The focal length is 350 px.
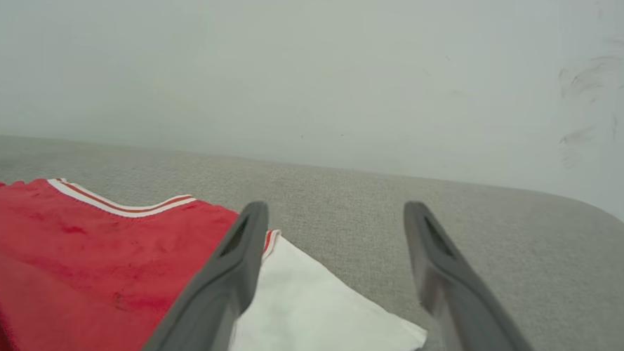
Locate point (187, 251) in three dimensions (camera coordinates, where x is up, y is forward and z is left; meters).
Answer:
(-0.054, 0.246, 0.089)

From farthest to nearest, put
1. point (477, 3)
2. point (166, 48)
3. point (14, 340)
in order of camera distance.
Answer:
point (166, 48), point (477, 3), point (14, 340)

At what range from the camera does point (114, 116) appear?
62.6 centimetres

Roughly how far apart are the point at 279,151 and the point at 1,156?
36.4 cm

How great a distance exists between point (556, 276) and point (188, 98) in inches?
22.16

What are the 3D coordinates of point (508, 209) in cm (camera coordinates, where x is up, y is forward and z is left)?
(-3.6, 35.0, -20.9)

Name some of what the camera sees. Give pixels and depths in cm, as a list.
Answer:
- white wall (305, 48): 52.5 cm

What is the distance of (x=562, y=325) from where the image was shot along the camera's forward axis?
0.21m

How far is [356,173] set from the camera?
0.40 m

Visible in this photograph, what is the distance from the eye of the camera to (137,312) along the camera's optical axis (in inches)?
7.94

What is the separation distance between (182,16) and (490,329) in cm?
58.8

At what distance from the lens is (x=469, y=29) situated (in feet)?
1.58

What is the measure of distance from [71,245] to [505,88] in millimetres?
563

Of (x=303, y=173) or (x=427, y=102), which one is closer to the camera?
(x=303, y=173)

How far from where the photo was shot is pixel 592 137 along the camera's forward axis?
515mm

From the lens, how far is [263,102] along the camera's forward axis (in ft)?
1.88

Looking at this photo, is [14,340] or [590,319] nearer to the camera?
[14,340]

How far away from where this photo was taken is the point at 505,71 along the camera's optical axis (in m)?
0.50
